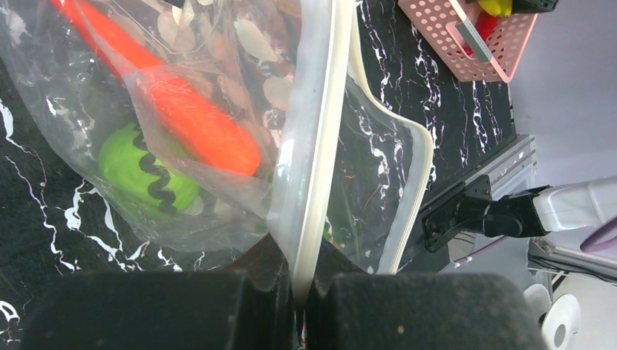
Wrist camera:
So how far away from us is the point at column 354, row 192 in this picture? I need it in centimeters. Round it. Format: JSON
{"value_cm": 45}
Distance of the point at column 322, row 177 relative to the point at column 546, row 322? I need it in centimeters. Round it. Format: JSON
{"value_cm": 90}
What's the range from the camera to the point at column 58, row 13? I need it in centimeters. Round it. Format: JSON
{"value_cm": 26}
Let me know the depth of the point at column 188, row 17. I need it in centimeters. Round it. Format: JSON
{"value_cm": 30}
